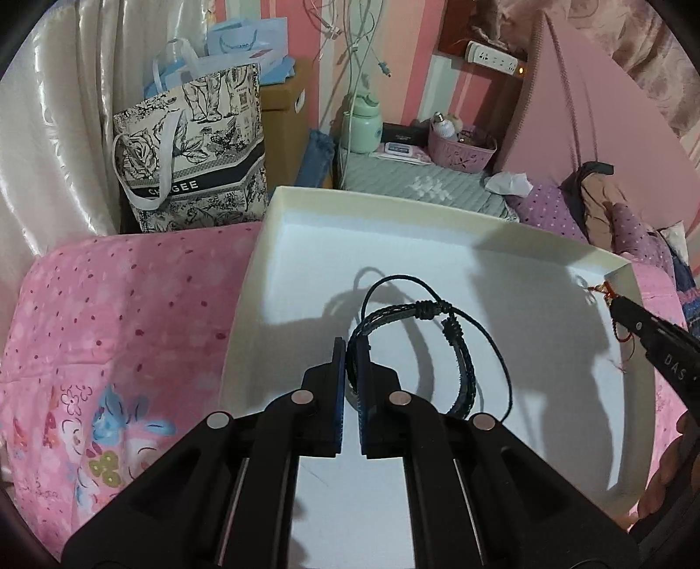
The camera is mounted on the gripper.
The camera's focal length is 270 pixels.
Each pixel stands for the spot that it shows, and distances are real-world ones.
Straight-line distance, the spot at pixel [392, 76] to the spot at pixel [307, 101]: 9 in.
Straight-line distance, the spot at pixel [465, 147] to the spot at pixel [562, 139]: 13 in.
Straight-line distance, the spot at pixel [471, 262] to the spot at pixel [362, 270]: 3 in.
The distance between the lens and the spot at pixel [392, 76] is 22 in.
